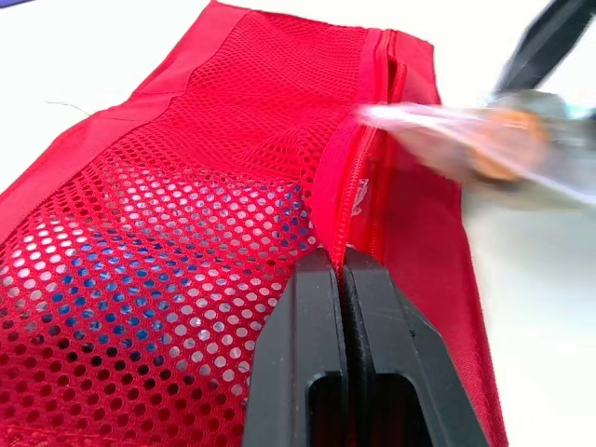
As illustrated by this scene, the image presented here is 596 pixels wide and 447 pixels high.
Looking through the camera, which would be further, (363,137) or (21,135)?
(21,135)

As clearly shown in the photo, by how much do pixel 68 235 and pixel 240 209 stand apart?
53 millimetres

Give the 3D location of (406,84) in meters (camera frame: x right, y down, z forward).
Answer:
(0.061, -0.082, 0.208)

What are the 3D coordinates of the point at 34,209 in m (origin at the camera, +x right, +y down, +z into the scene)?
(-0.087, -0.006, 0.118)

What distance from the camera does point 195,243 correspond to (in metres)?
0.11

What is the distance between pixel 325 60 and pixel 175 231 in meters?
0.16

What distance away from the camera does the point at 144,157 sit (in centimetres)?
13.8

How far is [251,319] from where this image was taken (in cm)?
9.9

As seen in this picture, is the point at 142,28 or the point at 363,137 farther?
the point at 142,28

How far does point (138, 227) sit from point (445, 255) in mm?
110

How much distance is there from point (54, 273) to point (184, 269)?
3.6 centimetres

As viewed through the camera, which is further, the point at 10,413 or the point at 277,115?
the point at 277,115

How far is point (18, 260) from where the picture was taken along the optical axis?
0.10m

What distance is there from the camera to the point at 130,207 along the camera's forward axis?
0.395ft

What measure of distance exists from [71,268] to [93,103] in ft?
0.40

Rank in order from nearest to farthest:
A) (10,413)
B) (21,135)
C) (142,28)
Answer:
(10,413) < (21,135) < (142,28)

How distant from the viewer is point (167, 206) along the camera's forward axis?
122 millimetres

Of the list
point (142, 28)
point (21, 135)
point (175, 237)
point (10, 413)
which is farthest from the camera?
point (142, 28)

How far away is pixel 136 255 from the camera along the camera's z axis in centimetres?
10.8

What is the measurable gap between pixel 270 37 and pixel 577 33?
0.551 feet

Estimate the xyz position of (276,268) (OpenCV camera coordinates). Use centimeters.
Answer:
(-0.7, 1.2, 10.9)

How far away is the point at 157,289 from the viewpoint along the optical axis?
101 mm

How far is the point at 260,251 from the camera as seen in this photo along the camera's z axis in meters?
0.11
